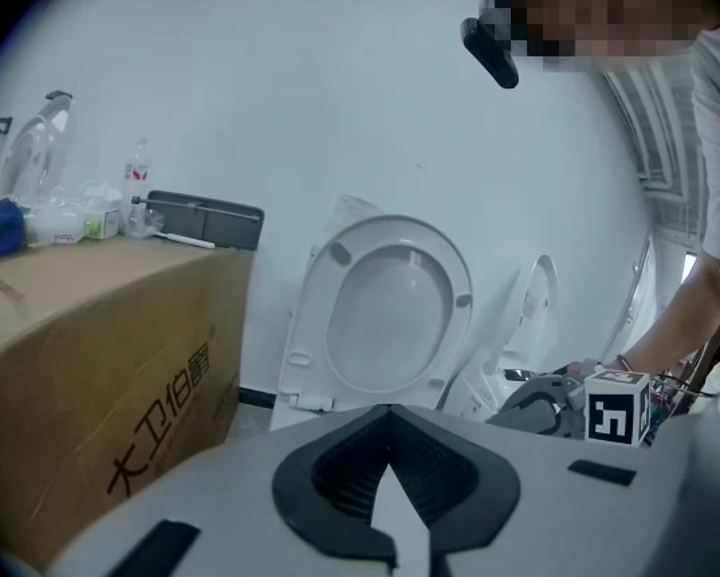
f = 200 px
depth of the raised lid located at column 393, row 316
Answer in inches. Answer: Looks like 15.1in.
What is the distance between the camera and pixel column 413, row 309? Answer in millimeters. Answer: About 387mm from the camera.
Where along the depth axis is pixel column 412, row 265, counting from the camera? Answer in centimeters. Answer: Close to 37.3cm.
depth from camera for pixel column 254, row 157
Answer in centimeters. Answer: The depth is 51.6cm.
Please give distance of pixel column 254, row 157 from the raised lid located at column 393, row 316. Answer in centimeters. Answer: It's about 58.9cm.
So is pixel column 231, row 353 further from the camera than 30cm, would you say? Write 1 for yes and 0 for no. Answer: 1
